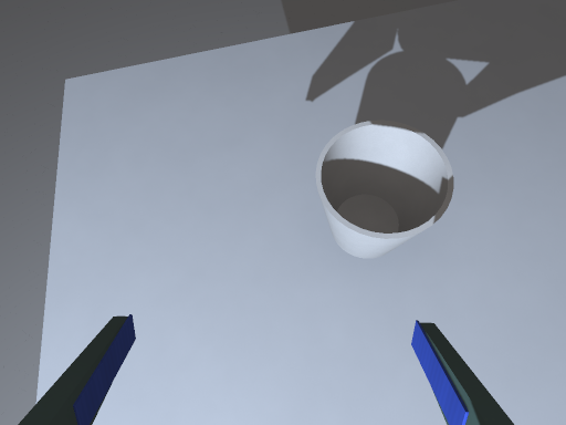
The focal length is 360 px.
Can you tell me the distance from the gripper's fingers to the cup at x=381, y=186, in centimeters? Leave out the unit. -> 16.5
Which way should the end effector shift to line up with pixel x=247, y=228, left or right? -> left
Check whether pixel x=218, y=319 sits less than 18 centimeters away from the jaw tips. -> yep
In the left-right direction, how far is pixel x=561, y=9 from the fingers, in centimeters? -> 26.8 right
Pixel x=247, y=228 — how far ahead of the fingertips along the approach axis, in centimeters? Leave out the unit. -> 14.9
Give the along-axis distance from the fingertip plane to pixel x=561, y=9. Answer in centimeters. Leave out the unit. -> 28.1
